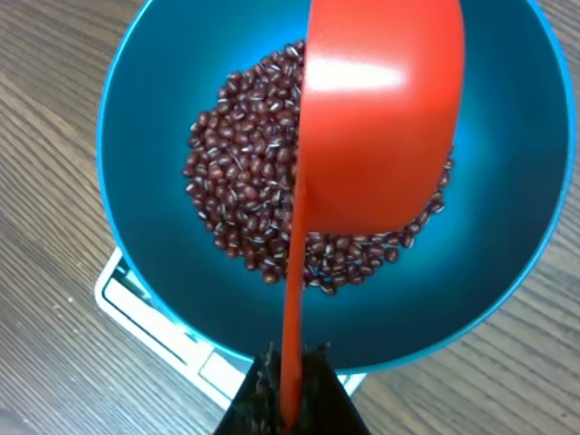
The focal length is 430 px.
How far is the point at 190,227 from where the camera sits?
194 millimetres

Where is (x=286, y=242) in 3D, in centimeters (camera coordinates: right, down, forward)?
(-0.2, 1.1, 19.6)

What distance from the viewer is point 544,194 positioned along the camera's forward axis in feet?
0.460

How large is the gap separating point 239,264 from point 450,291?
0.300 feet

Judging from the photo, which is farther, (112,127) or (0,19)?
(0,19)

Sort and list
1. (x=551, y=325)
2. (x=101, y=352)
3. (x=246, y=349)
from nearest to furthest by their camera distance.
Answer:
1. (x=246, y=349)
2. (x=551, y=325)
3. (x=101, y=352)

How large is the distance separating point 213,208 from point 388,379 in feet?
0.443

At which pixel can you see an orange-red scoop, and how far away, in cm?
(384, 112), 9.1 cm

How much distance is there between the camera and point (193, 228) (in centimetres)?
19.5

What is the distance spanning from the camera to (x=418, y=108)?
0.091m

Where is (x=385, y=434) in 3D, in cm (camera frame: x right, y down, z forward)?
(5.3, 11.9, 23.5)

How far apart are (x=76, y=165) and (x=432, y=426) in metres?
0.262

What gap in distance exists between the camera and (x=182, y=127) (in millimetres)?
200

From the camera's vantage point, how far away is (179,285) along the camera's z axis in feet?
0.545

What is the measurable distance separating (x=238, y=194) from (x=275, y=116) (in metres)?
0.039

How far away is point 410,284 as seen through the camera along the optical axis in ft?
0.611

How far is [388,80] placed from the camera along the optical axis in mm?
90

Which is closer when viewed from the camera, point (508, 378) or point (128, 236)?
point (128, 236)
